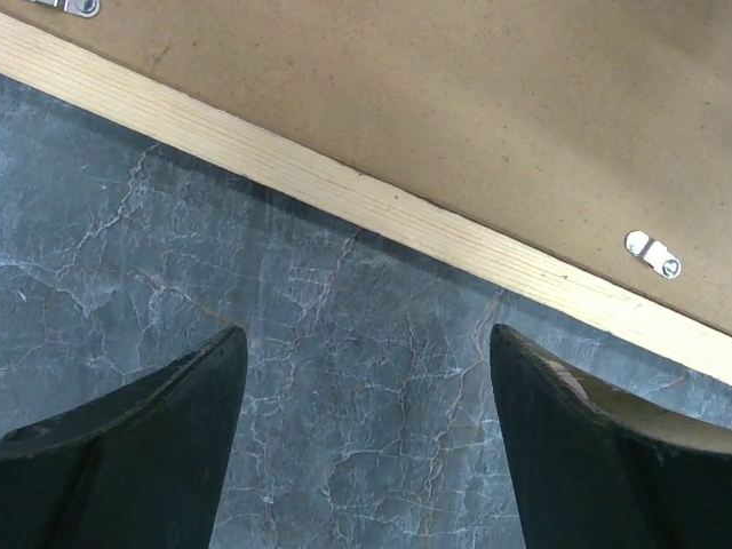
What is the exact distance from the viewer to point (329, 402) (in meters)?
0.172

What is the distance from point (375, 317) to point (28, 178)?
118 millimetres

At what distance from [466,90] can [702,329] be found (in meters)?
0.109

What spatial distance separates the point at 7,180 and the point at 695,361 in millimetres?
228

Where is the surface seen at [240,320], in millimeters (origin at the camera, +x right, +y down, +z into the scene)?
(-42, 15, 165)

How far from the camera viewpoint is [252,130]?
5.49 inches

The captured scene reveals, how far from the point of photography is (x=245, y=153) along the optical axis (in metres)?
0.140

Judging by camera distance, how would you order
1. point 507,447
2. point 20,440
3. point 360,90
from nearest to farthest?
point 20,440
point 507,447
point 360,90

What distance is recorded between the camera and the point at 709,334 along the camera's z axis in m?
0.160

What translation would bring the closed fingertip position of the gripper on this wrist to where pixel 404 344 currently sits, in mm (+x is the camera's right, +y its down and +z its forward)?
(13, 5, 22)

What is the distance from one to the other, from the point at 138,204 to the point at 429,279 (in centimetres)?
9.8

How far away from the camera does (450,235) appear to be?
5.82 inches

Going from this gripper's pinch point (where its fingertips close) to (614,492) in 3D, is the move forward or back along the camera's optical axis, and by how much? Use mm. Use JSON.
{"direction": "back", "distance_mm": 77}

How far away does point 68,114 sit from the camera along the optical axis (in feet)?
0.501

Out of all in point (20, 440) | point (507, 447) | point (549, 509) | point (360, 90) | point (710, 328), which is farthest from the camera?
point (710, 328)

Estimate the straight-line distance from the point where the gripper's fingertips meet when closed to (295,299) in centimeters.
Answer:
3.1

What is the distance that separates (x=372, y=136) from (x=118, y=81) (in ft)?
0.236

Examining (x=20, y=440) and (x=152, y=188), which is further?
(x=152, y=188)

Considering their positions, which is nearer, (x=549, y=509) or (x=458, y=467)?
(x=549, y=509)

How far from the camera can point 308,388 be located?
0.170 m

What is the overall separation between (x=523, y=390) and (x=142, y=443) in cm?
8.0

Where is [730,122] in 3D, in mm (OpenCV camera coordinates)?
(120, -50, 160)

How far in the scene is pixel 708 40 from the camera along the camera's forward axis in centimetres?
15.6

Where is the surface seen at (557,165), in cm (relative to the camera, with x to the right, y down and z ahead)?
(6.1, -3.5, 15.7)

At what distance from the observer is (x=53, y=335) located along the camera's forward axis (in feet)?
0.528

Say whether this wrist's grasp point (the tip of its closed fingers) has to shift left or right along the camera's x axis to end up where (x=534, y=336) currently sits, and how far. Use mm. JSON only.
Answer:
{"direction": "right", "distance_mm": 60}

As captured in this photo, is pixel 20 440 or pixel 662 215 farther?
pixel 662 215
